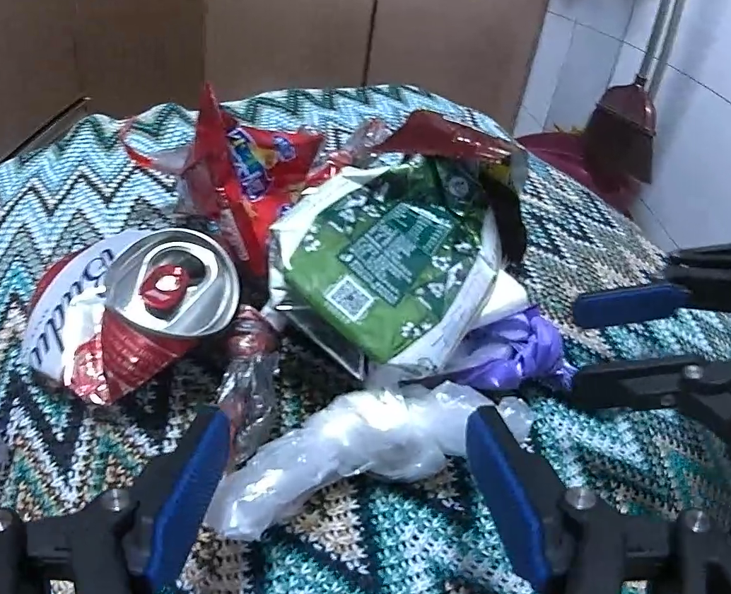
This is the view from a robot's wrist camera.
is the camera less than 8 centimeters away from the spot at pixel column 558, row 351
nope
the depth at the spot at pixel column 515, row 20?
94.7 centimeters
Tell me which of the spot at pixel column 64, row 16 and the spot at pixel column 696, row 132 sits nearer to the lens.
the spot at pixel column 64, row 16
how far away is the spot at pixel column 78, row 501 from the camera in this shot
12.0 centimeters
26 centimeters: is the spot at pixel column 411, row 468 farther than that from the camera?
nope
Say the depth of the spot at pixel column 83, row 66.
48.0 centimeters
